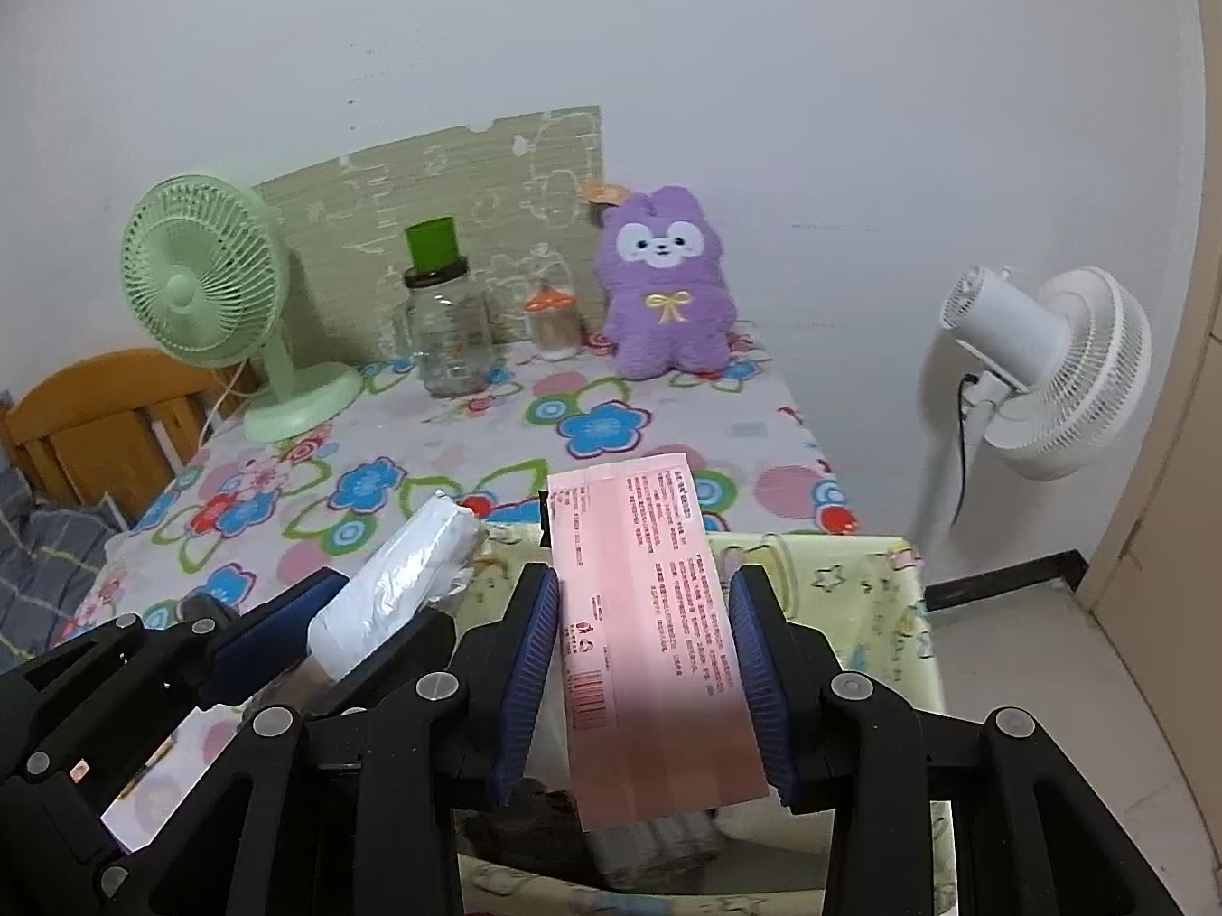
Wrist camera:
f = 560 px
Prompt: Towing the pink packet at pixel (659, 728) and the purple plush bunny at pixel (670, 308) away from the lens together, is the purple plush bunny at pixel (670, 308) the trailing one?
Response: no

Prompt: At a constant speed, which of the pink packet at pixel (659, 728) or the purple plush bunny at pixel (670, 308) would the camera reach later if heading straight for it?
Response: the purple plush bunny

